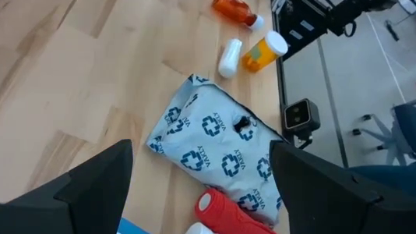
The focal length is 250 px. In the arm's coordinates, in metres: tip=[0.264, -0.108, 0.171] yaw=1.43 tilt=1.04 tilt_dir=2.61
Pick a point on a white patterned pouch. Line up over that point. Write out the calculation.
White patterned pouch: at (215, 145)
Spot straight below the gripper: (88, 215)
Error right in the picture ≈ 0.121 m
Error up in the picture ≈ 0.082 m
Picture right, in the arm's axes = (cos(yaw), sin(yaw)) = (cos(1.43), sin(1.43)) = (0.140, 0.990)
Picture up, in the arm's axes = (-sin(yaw), cos(yaw)) = (-0.990, 0.140)
Move = error right × picture right + error up × picture up = 0.121 × (0.140, 0.990) + 0.082 × (-0.990, 0.140) = (-0.064, 0.131) m
New position = tip + move = (0.264, -0.108) + (-0.064, 0.131) = (0.200, 0.023) m
Length of the move = √((-0.064)² + 0.131²) = 0.146 m
Already lined up (within 0.02 m)? 0.146 ≥ 0.02, so no
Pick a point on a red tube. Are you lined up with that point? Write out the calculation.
Red tube: at (232, 215)
Spot straight below the gripper: (88, 215)
Error right in the picture ≈ 0.139 m
Error up in the picture ≈ 0.006 m
Picture right, in the arm's axes = (cos(yaw), sin(yaw)) = (cos(1.43), sin(1.43)) = (0.140, 0.990)
Picture up, in the arm's axes = (-sin(yaw), cos(yaw)) = (-0.990, 0.140)
Move = error right × picture right + error up × picture up = 0.139 × (0.140, 0.990) + 0.006 × (-0.990, 0.140) = (0.014, 0.138) m
New position = tip + move = (0.264, -0.108) + (0.014, 0.138) = (0.278, 0.030) m
Length of the move = √(0.014² + 0.138²) = 0.139 m
Lined up (within 0.02 m)? 0.139 ≥ 0.02, so no
